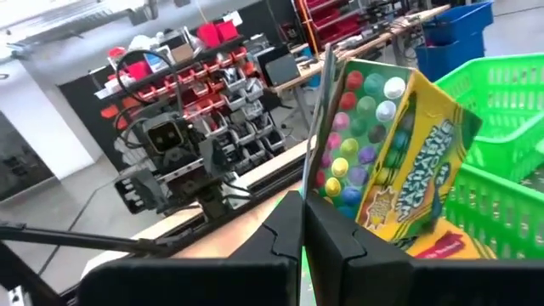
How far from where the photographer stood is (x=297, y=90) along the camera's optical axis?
101.39 inches

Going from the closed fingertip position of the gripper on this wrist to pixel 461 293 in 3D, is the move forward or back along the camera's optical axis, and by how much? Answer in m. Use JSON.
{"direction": "back", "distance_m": 0.075}

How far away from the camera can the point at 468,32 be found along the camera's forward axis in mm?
2575

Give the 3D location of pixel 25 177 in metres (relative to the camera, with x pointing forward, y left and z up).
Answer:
(4.555, 4.152, -0.378)

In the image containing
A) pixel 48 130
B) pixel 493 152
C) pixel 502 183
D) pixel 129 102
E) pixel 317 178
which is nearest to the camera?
pixel 317 178

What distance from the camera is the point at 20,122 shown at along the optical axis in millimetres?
4241

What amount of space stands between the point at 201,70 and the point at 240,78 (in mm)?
299

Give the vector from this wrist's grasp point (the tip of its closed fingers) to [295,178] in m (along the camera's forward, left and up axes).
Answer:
(0.529, -0.041, -0.036)

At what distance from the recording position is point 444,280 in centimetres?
3.4

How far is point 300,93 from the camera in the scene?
8.506ft

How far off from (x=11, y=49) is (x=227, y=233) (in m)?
5.35

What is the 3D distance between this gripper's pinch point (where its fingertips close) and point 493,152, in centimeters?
14.6

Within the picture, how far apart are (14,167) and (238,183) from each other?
5605mm

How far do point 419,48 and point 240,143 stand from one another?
2.22m

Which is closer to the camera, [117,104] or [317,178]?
[317,178]

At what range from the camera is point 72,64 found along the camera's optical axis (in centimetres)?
424.3

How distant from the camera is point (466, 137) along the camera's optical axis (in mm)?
118

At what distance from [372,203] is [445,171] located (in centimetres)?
4.1

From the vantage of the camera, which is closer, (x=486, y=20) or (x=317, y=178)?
(x=317, y=178)

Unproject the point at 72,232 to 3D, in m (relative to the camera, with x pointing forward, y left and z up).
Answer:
(0.509, 0.375, -0.146)

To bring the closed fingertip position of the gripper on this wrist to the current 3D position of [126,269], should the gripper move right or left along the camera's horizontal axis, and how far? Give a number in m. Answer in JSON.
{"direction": "left", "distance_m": 0.029}

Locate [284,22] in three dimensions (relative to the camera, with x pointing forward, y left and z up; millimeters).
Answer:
(4732, -191, 2280)

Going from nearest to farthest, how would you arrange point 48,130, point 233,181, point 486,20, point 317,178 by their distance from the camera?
point 317,178
point 233,181
point 486,20
point 48,130

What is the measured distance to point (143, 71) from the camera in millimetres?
1975

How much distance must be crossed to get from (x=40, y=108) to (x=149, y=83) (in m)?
3.59

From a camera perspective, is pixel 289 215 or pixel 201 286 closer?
pixel 201 286

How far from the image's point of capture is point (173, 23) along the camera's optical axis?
4.50 m
